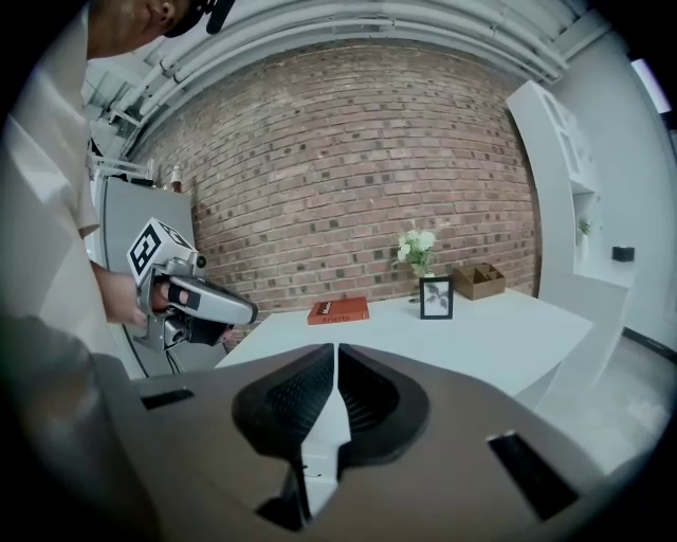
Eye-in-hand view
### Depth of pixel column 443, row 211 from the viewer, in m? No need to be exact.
It's 0.68 meters away.

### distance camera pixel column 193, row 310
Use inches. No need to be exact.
Maybe 5 inches.

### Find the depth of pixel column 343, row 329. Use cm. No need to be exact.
Approximately 57 centimeters.

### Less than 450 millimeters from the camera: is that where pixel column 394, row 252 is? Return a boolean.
false

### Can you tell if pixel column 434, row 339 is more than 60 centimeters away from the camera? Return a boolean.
false

